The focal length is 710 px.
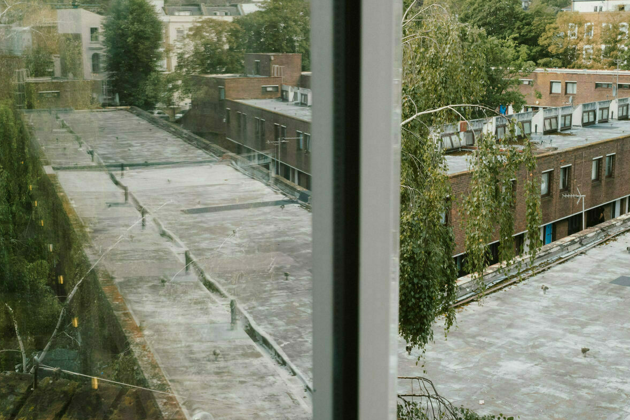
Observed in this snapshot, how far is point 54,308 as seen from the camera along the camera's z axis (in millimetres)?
700

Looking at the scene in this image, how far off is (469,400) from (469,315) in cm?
209

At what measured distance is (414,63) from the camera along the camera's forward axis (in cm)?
273

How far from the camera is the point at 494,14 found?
16.7 ft

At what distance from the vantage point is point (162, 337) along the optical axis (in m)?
0.73

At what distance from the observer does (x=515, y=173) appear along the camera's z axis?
257cm

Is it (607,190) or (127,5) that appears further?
(607,190)

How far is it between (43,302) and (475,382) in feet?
23.0

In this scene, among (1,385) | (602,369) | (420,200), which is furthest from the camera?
(602,369)

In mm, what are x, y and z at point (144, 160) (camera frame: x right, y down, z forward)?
(-177, -52, 738)

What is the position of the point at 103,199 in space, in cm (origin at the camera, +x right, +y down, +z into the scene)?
(-22, -1, 73)

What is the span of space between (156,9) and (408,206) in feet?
6.01

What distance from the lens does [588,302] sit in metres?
8.86

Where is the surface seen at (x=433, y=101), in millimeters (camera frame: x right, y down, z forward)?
(453, -413, 2706)

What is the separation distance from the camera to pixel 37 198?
0.70m

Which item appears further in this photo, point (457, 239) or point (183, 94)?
point (457, 239)

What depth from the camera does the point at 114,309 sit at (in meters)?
0.73

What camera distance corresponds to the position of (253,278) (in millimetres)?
751

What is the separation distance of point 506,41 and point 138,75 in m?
4.74

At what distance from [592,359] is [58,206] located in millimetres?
8109

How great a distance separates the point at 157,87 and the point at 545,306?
27.9 ft

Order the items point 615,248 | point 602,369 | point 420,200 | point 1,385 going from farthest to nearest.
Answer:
point 615,248 > point 602,369 > point 420,200 > point 1,385

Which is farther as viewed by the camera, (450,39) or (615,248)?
(615,248)
